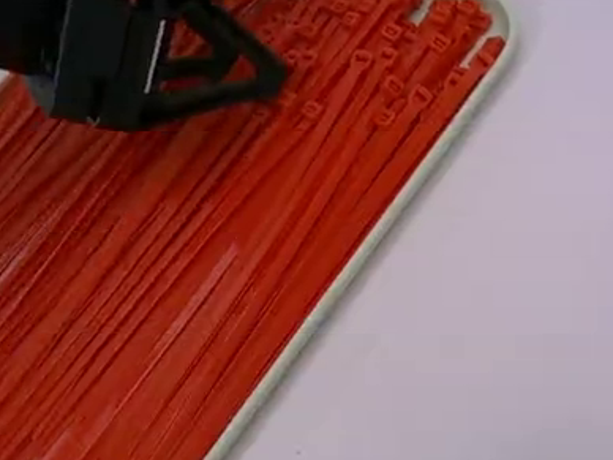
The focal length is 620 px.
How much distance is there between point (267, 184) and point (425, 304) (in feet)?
0.303

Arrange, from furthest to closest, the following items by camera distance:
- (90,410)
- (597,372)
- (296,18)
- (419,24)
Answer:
1. (296,18)
2. (419,24)
3. (90,410)
4. (597,372)

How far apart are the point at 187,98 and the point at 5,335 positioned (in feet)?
0.491

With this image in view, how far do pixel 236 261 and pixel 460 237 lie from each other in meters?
0.098

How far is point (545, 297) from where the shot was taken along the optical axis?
0.236 meters

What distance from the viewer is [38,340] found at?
297 millimetres

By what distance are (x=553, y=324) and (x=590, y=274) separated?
25 mm

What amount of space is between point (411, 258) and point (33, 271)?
0.190m

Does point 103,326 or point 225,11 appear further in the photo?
point 103,326

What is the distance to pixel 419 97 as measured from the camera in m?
0.280

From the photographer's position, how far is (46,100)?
237mm

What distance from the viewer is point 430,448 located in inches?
8.81

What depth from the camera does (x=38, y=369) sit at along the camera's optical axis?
29.0 cm

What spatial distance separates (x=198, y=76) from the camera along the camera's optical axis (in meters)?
0.316

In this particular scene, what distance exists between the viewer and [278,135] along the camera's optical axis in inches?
11.80

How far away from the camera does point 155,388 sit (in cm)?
26.3

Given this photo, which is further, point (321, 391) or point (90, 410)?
point (90, 410)

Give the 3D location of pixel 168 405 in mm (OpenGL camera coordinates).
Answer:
(-58, -74, -258)

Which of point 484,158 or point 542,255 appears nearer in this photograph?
point 542,255

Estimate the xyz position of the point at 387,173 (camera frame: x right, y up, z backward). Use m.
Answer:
(0.036, 0.024, -0.273)

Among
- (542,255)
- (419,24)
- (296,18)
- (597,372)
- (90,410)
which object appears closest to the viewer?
(597,372)

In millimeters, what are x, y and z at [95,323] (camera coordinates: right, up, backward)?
(-98, -44, -290)

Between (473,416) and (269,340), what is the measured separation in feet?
0.287
